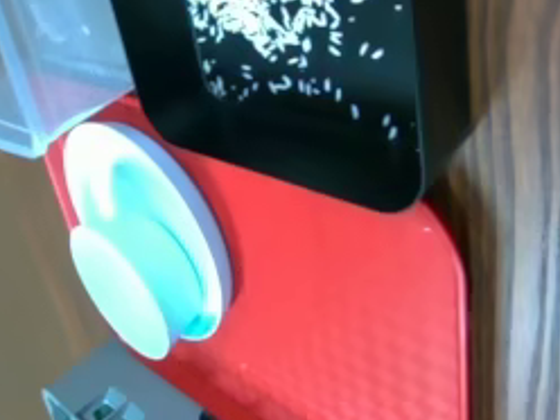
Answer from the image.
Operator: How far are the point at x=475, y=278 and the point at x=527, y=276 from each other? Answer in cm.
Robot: 3
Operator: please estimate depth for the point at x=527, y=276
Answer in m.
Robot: 0.33
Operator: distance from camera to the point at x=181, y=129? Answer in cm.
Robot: 41
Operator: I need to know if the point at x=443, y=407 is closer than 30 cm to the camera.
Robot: no
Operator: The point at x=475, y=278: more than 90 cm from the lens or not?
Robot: no
